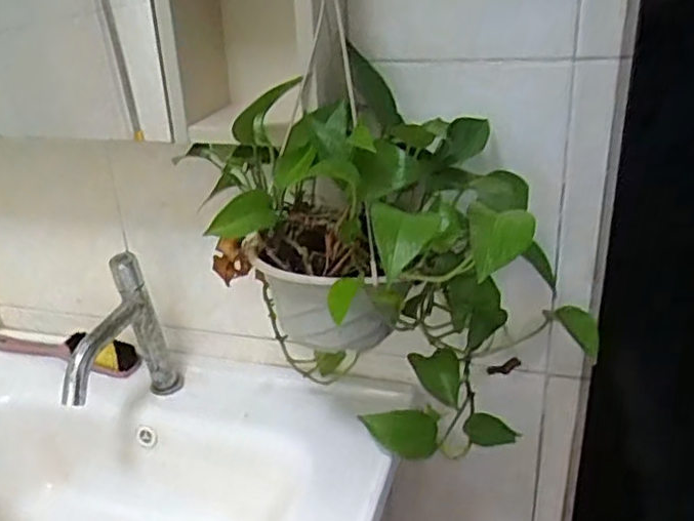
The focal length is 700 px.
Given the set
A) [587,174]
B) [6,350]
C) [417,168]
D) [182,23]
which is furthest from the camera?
[6,350]

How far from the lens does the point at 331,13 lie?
59.8 cm

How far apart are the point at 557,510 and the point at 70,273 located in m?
0.677

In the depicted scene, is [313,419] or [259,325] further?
[259,325]

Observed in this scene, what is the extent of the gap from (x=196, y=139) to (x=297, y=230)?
0.135 meters

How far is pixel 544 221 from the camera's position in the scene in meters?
0.668

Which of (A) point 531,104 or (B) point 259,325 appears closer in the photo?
(A) point 531,104

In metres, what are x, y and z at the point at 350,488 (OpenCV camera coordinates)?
(0.003, 0.231, 0.706)

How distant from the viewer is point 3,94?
43.18 inches

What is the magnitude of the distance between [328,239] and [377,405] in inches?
10.90

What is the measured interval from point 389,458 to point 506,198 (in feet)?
1.006

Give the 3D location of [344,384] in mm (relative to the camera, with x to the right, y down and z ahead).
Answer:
(-3, 147, 828)

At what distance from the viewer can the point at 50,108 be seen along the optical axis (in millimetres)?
1163

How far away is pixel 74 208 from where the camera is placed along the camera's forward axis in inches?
32.80

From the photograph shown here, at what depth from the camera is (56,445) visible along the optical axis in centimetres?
82.9

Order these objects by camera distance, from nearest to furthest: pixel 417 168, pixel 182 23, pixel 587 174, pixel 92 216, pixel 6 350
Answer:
pixel 417 168 < pixel 587 174 < pixel 182 23 < pixel 92 216 < pixel 6 350

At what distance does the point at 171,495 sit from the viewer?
0.827m

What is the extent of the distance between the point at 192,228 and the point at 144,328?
0.138 metres

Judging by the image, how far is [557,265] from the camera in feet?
2.283

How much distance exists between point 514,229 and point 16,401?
66.7 cm

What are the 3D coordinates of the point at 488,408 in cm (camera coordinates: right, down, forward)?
(16.0, 16.8, 79.7)

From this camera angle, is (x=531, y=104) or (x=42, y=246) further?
(x=42, y=246)

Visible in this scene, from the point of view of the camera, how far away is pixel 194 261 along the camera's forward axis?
0.866 metres
